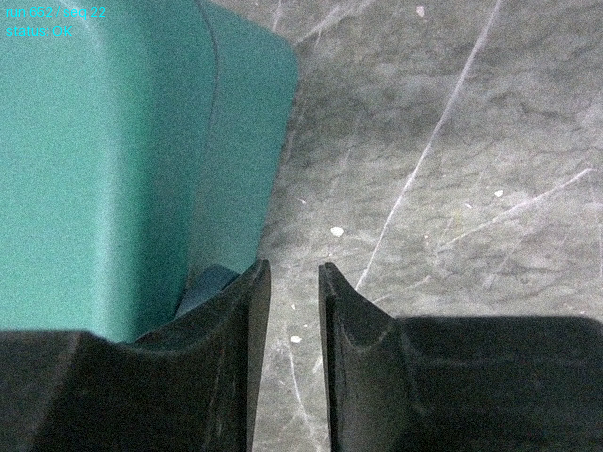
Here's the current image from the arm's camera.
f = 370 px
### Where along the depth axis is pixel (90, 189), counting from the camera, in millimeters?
Around 80 mm.

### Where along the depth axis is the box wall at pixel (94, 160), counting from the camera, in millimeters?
Close to 77 mm.

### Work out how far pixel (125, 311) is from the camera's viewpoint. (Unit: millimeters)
Around 95 mm.

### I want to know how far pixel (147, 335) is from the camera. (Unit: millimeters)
Roughly 76 mm from the viewpoint.

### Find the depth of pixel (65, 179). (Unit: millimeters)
It's about 80 mm away.

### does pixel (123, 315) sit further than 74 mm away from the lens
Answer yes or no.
Yes.

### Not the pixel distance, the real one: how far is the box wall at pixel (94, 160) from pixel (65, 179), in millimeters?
Looks like 9 mm.

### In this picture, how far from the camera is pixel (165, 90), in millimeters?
About 80 mm.

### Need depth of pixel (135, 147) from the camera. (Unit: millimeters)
I'd say 78 mm.

